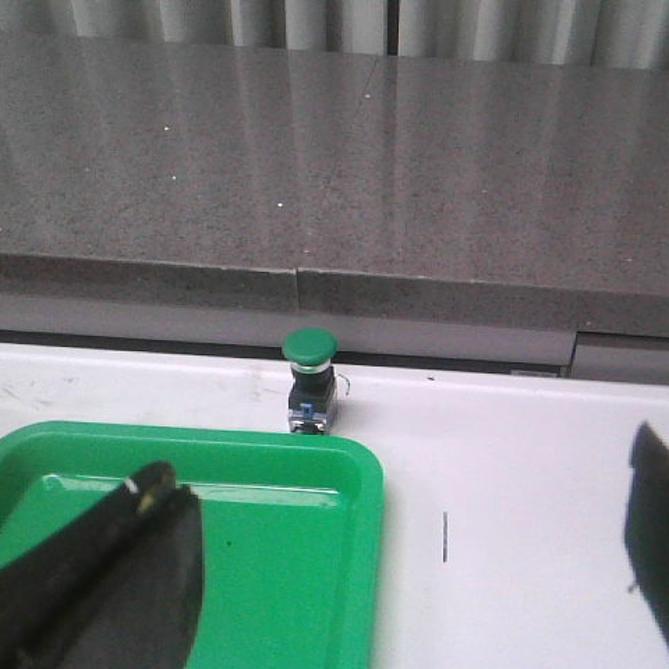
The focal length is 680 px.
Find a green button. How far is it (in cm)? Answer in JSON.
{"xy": [310, 347], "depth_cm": 48.2}
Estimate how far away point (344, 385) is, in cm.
56.3
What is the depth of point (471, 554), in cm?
43.5
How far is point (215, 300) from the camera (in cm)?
54.9
